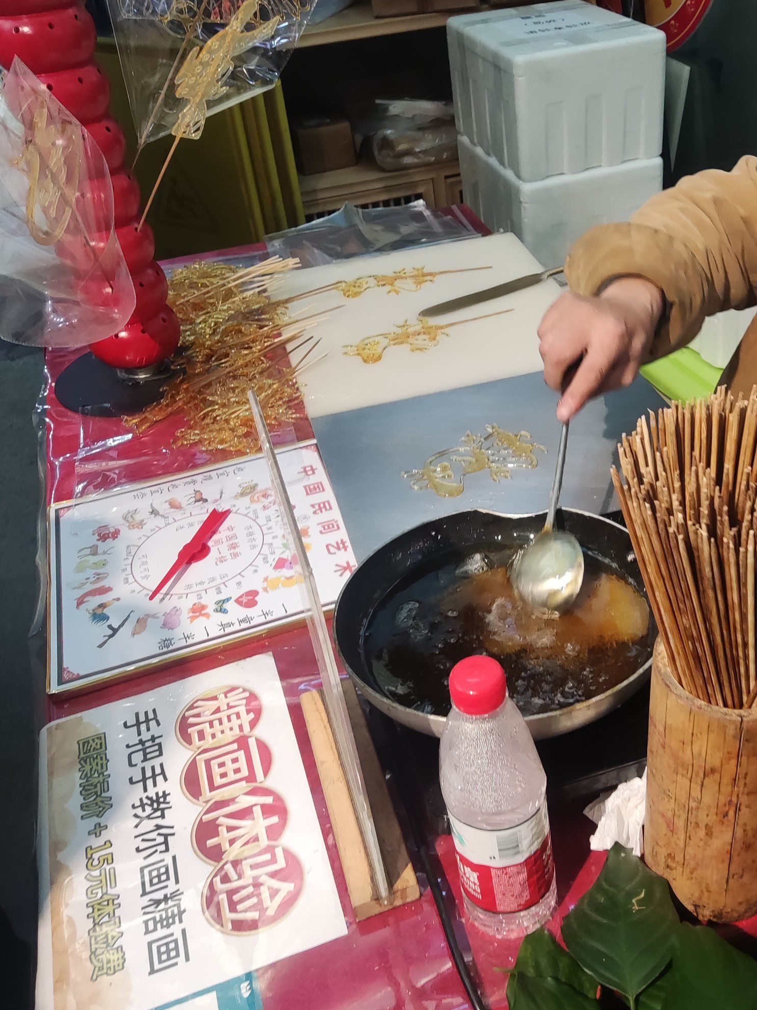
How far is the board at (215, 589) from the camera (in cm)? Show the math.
Opposite edges: (48, 601), (342, 518)
True span ≈ 31.7 cm
Span in the image = √((342 - 48)² + (601 - 518)²) = 305 px
Focal length ≈ 1000 px
Distance from the camera = focal length × true span / span in the image = 1000 × 31.7 / 305 = 103.9 cm
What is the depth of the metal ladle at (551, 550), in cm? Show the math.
Opposite edges: (568, 425), (510, 579)
True span ≈ 13.3 cm
Span in the image = √((568 - 510)² + (579 - 425)²) = 165 px
Distance from the camera = focal length × true span / span in the image = 1000 × 13.3 / 165 = 80.6 cm
